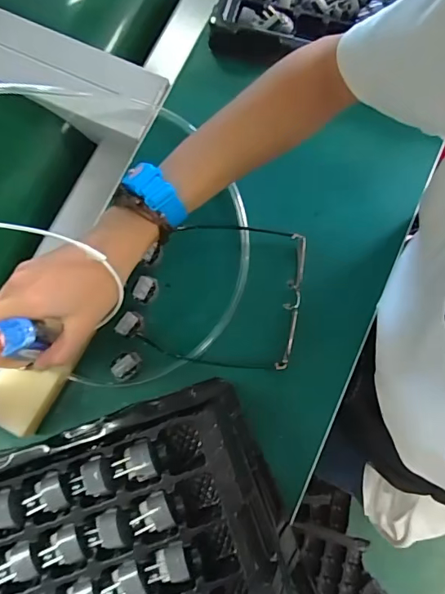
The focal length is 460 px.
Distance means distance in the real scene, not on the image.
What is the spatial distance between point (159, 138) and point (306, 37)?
19.2cm

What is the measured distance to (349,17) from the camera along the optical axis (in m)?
0.481

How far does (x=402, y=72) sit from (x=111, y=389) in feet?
1.157

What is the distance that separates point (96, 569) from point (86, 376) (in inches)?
6.71

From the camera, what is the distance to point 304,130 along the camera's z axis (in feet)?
1.235

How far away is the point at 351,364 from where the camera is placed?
445mm

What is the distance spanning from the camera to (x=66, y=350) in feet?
1.240

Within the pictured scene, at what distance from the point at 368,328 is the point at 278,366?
101 millimetres

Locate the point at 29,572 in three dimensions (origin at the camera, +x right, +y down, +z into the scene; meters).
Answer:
(-0.129, 0.188, 0.320)

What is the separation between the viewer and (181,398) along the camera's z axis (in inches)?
17.05

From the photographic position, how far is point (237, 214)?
18.03 inches

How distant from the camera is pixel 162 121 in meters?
0.497

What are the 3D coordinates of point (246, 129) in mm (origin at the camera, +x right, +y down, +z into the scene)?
(22, -132, 362)

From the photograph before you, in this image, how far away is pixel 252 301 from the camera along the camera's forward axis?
460 mm

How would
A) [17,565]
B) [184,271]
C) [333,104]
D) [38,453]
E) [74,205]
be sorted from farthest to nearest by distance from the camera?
1. [74,205]
2. [184,271]
3. [38,453]
4. [333,104]
5. [17,565]

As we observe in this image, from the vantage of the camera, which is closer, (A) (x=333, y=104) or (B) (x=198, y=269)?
(A) (x=333, y=104)

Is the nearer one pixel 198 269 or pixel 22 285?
pixel 22 285

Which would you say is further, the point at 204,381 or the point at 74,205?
the point at 74,205

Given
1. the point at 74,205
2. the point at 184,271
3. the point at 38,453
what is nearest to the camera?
the point at 38,453

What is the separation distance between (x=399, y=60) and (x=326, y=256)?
20.7 cm

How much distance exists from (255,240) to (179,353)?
0.137 meters

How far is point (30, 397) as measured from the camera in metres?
0.427

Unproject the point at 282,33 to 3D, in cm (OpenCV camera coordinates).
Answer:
(6.7, -27.8, 48.2)
